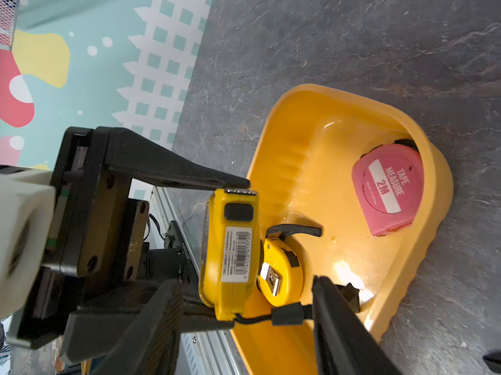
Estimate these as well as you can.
- Tell me the sideways distance I'd have to cover to line up with the pink tape measure located at (389, 177). Tell me briefly.
- Best guess: 109 mm right.
- Along the direction of approach, how far does the pink tape measure located at (389, 177) lie ahead of the tips? Tell me briefly.
- 112 mm ahead.
